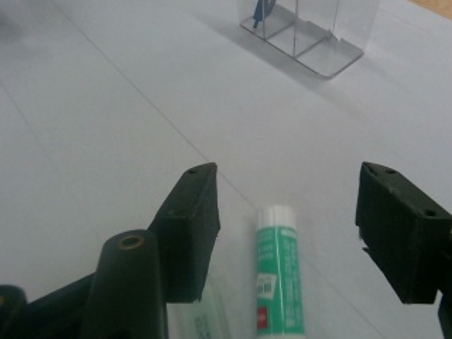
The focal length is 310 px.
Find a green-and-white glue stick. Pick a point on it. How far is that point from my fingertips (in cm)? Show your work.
Where the fingertips would meet: pixel (285, 187), depth ~ 11.2 cm
Green-and-white glue stick: pixel (280, 325), depth ~ 15.2 cm
Forward = object depth - fingertip depth = 15.2 - 11.2 = 4.0 cm
Right of the fingertips ~ 0.1 cm
Down from the fingertips ~ 7.1 cm
Straight-line distance = sqrt(forward**2 + right**2 + down**2) = sqrt(4.0**2 + 0.1**2 + 7.1**2) = 8.1 cm
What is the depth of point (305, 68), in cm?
28.9
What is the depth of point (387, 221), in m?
0.082
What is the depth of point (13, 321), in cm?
5.1
